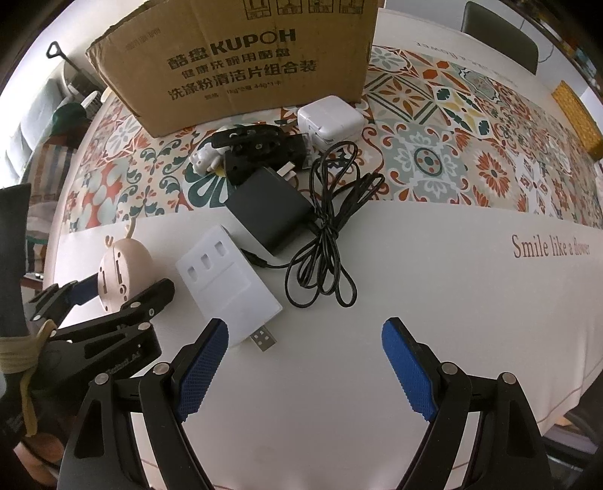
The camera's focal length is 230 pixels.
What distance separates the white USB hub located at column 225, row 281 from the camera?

approx. 14.7 cm

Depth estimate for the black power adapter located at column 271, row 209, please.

approx. 14.4 cm

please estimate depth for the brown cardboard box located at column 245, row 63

approx. 13.3 cm

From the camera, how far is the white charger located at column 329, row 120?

approx. 15.7 cm

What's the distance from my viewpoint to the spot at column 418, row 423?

approx. 13.5 cm

